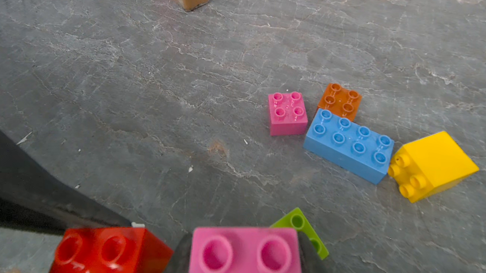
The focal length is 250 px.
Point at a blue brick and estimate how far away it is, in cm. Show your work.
Position in the image: (343, 142)
Endpoints: (340, 166), (359, 125)
Apparent span = √((359 − 340)² + (166 − 125)²) = 45 px
Real span ≈ 3.5 cm
Distance from the camera = focal length × real span / apparent span = 250 × 3.5 / 45 = 19.4 cm
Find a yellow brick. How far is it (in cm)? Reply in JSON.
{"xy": [430, 163], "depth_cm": 17.6}
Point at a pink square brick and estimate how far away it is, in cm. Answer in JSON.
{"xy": [244, 269], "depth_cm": 6.9}
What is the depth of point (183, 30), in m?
0.32
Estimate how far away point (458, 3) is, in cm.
34.3
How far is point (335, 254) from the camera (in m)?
0.17
